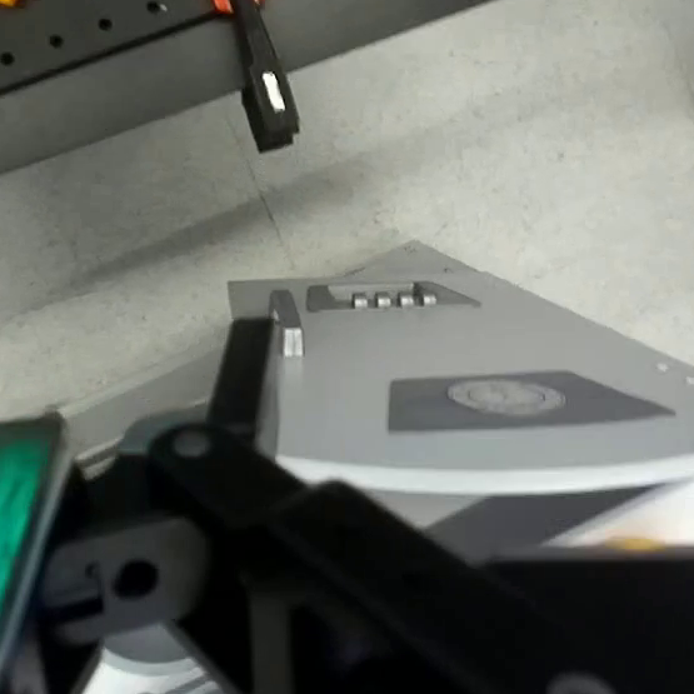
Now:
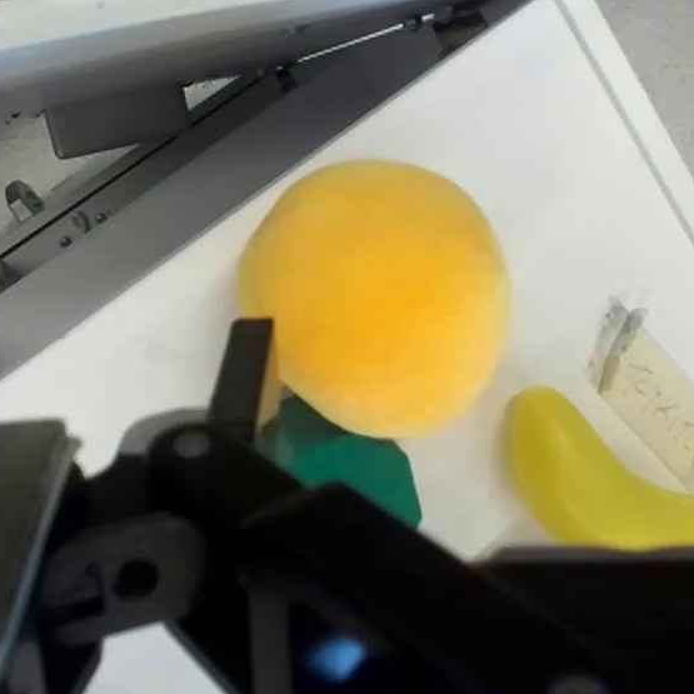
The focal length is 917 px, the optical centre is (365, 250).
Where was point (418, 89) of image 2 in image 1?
[680, 493]
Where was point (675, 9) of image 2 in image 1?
out of view
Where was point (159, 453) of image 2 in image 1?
on the gripper
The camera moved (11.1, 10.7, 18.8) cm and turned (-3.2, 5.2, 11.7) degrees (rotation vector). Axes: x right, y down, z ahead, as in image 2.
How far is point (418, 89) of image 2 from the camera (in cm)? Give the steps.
In image 1: (680, 493)
Lens distortion: small
With the camera's turn undone = (680, 493) rotated by (3.2, -5.2, -11.7) degrees = (623, 376)
Shift in y = 376 - 89 = 287 px
Pixels from centre = 376 - 250 = 126 px
Depth = (focal length * move down - pixels from centre * move ahead) / shift = (917 * 10.7 - 126 * 18.8) / 287 = (9811.9 - 2368.8) / 287 = 7443.1 / 287 = 25.9 cm
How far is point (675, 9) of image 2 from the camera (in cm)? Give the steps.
In image 1: out of view, so can't triangulate
Depth ≈ 119.9 cm
